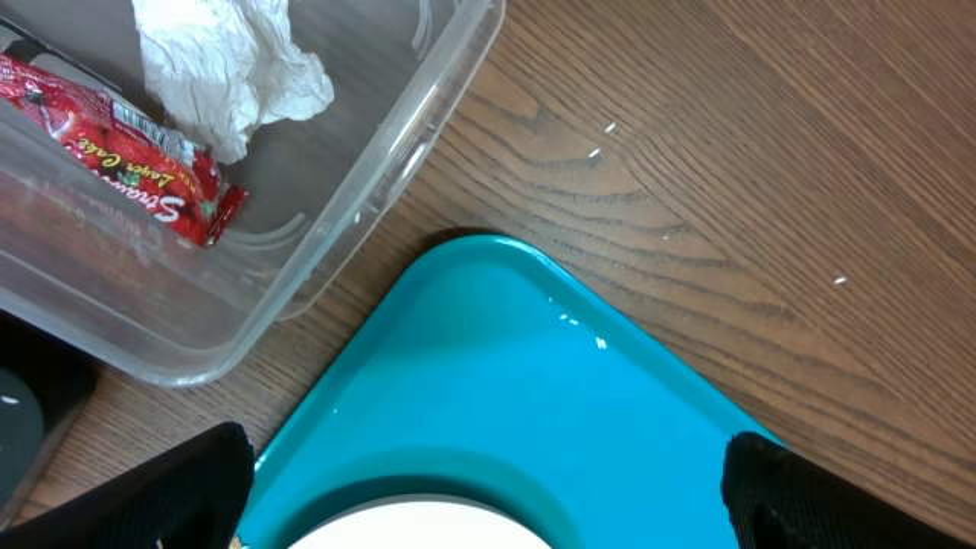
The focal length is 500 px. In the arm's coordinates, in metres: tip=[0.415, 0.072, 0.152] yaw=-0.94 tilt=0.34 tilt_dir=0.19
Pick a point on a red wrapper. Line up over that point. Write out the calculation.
Red wrapper: at (141, 154)
Going straight down, the gripper lands at: (440, 298)
Gap right in the picture ≈ -0.117 m
Gap up in the picture ≈ 0.065 m
Picture right, in the arm's axes = (cos(yaw), sin(yaw)) = (cos(-0.94), sin(-0.94)) = (0.590, -0.808)
Picture up, in the arm's axes = (-sin(yaw), cos(yaw)) = (0.808, 0.590)
Move = gap right · picture right + gap up · picture up = -0.117 · (0.590, -0.808) + 0.065 · (0.808, 0.590) = (-0.017, 0.133) m
Goal = tip + move = (0.415, 0.072) + (-0.017, 0.133) = (0.398, 0.205) m
Length of the move = √((-0.017)² + 0.133²) = 0.134 m
Lined up before moving (within 0.02 m)? 0.134 ≥ 0.02, so no
